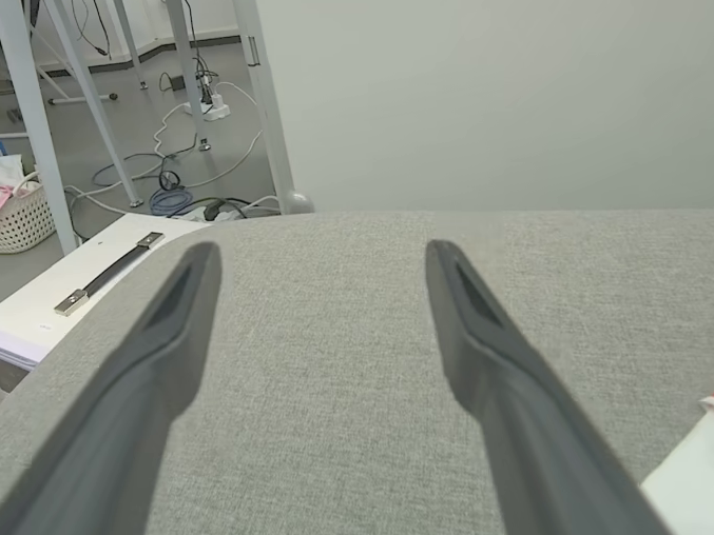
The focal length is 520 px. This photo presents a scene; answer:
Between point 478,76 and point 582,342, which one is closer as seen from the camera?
point 582,342

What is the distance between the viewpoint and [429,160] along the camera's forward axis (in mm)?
624

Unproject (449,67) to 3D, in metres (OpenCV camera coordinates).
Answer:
(0.100, -0.216, 0.550)

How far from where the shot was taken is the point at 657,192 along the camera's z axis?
590mm

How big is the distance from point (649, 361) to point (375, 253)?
0.548 feet

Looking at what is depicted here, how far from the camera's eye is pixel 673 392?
23.3 cm

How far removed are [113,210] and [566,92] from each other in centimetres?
111.5

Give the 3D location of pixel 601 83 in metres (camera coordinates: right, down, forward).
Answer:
(0.246, -0.187, 0.530)

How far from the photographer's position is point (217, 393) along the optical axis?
26.7 cm

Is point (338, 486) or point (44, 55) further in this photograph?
point (44, 55)

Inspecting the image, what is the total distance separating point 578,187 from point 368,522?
509mm

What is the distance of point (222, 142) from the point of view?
1.642 m

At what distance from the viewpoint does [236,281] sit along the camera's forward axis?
349 mm

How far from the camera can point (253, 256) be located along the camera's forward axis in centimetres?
37.5

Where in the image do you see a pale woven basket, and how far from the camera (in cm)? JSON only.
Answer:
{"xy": [12, 229], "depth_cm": 109.7}

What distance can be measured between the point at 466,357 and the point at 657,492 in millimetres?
162

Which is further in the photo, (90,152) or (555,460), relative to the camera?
(90,152)

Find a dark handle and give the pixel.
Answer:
[114,270]

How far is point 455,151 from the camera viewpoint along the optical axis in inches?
24.02
